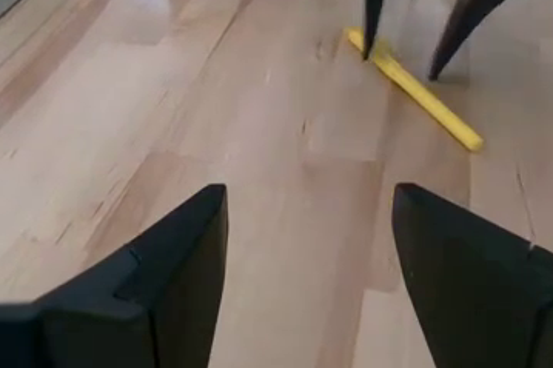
jaw tips to the marker at [427, 107] forward along the approach axis: 20.1 centimeters
lateral correction for the marker at [427, 107]: right 8.8 centimeters
